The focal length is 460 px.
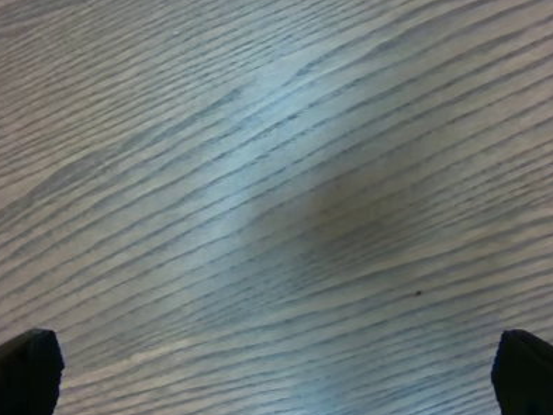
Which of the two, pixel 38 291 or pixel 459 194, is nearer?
pixel 459 194

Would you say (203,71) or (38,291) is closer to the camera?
(203,71)

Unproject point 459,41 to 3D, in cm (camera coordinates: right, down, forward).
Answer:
(9.5, -8.7, 23.5)

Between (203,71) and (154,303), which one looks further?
(154,303)

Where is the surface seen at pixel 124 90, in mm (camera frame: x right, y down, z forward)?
(-86, -66, 254)

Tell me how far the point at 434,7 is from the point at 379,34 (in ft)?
0.101

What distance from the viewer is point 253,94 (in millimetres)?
248

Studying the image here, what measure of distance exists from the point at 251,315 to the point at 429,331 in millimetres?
101

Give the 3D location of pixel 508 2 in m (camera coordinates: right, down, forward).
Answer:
(0.119, -0.106, 0.231)

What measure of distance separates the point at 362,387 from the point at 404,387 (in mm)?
24

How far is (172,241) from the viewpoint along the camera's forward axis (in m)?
0.263

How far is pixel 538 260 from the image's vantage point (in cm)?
24.8

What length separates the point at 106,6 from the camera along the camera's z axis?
0.248 m

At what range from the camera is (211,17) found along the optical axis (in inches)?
9.61

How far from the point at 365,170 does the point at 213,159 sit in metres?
0.084

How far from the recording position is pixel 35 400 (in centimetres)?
8.8

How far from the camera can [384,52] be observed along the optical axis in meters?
0.239

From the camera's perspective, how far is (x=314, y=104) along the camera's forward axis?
0.246 metres

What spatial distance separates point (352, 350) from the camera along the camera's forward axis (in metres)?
0.263

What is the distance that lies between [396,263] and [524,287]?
0.229 ft

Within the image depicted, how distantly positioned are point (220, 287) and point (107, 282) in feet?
0.222
